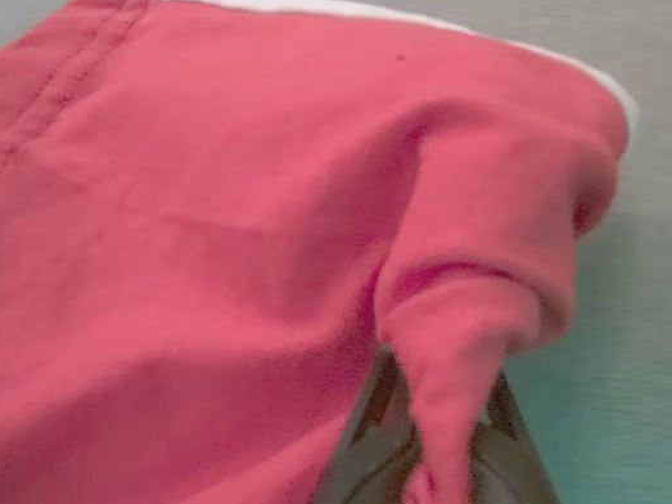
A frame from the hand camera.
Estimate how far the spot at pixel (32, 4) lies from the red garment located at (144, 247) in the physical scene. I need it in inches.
9.5 in
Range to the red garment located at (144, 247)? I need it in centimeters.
12.3 cm
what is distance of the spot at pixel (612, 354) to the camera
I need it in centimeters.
13.7 cm
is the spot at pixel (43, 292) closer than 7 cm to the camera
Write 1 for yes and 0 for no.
0
